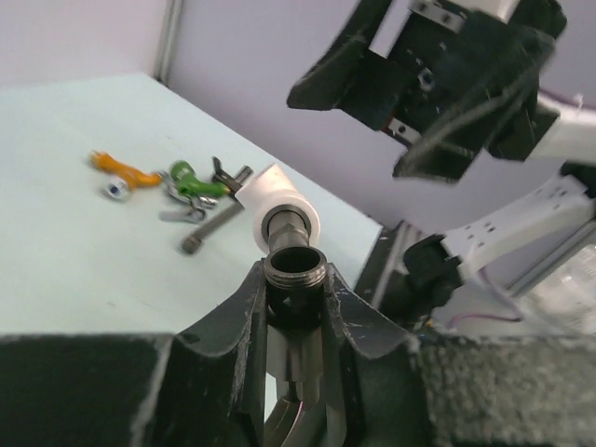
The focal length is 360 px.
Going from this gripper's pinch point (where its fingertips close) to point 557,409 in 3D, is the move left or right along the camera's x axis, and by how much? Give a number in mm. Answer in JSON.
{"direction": "right", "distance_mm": 23}

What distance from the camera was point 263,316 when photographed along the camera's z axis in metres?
0.112

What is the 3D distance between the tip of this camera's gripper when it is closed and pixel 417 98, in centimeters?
19.7

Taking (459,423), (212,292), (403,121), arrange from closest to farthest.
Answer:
(459,423) < (403,121) < (212,292)

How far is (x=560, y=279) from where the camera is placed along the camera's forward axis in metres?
0.794

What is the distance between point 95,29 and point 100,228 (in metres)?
0.467

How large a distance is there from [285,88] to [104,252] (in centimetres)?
55.8

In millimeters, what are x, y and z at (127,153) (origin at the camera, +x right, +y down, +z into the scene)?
(-305, -128, 633)

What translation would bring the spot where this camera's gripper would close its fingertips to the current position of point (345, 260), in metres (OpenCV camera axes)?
(0.083, 0.045, 0.524)

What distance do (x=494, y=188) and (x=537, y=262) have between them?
0.190 meters

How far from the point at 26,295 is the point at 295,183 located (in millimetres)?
530

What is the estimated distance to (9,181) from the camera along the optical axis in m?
0.486

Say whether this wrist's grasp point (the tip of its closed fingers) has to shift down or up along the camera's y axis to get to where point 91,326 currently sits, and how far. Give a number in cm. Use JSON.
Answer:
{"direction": "down", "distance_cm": 9.1}

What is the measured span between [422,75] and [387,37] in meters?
0.509

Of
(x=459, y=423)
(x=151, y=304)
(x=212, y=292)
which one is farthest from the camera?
(x=212, y=292)

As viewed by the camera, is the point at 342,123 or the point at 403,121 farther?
the point at 342,123

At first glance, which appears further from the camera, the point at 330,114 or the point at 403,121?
the point at 330,114

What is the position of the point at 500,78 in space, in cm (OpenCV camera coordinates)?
(12.2, -9.0, 22.1)

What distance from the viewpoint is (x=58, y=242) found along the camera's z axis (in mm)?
449

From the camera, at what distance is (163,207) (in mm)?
573

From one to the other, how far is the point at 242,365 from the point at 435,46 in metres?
0.270

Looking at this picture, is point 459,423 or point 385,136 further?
point 385,136

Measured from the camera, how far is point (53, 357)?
33mm

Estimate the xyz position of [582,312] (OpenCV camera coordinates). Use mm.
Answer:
(602, 184, 771)

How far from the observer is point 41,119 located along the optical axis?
23.69 inches

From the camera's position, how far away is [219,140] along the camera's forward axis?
2.630 ft

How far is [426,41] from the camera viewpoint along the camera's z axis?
10.54 inches
